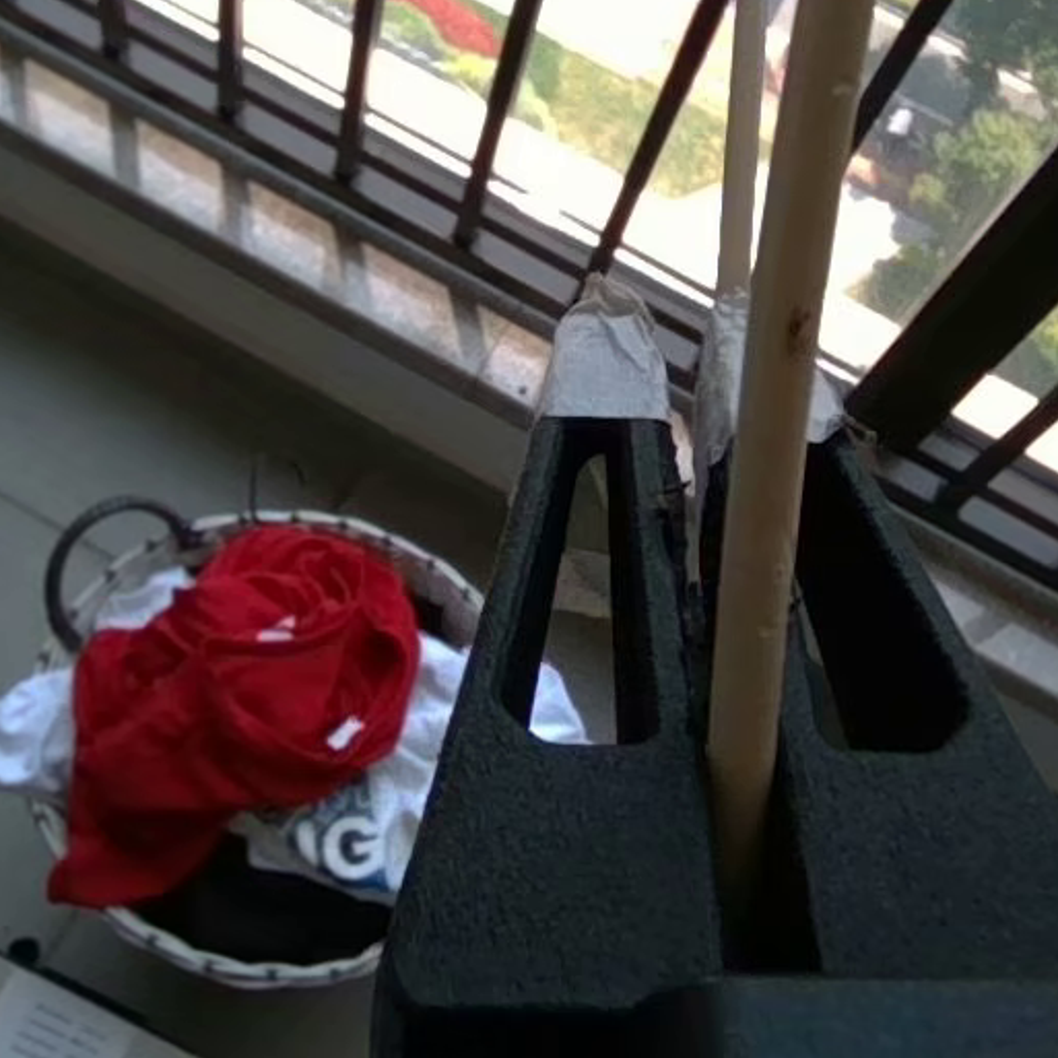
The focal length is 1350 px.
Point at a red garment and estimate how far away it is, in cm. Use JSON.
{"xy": [242, 698], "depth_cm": 91.7}
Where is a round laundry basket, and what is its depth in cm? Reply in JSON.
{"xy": [196, 533], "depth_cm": 106.5}
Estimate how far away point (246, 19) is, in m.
1.190
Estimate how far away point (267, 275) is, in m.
1.267
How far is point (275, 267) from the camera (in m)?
1.256
